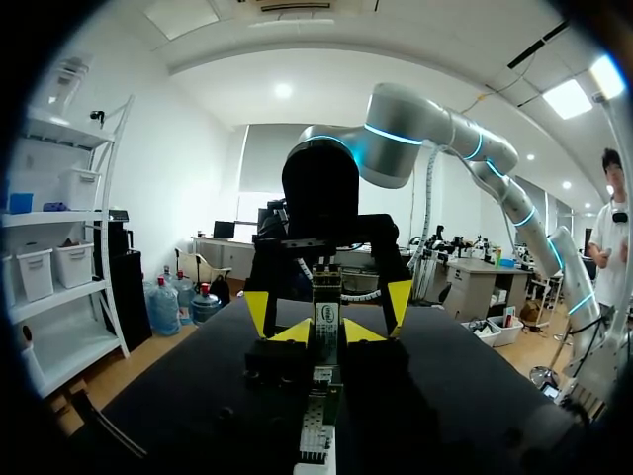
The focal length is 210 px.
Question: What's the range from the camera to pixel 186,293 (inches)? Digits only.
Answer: 59.3

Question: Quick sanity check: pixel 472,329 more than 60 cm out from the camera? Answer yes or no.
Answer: yes

